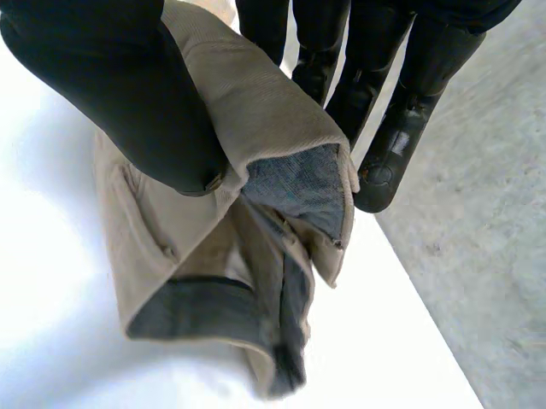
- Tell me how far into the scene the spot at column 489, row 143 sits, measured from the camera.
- approx. 23.2 in
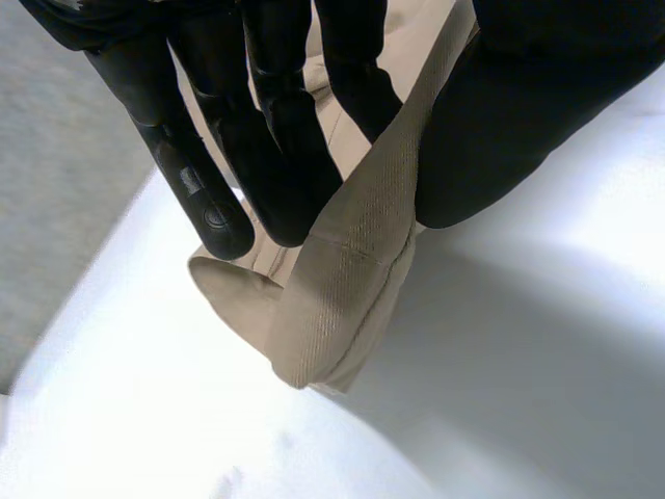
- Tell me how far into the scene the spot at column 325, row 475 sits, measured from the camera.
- approx. 9.4 in
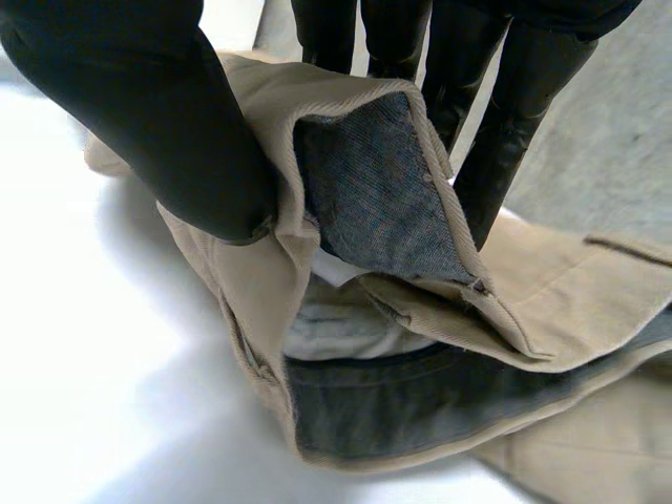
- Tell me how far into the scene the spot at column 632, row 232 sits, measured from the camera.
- approx. 20.2 in
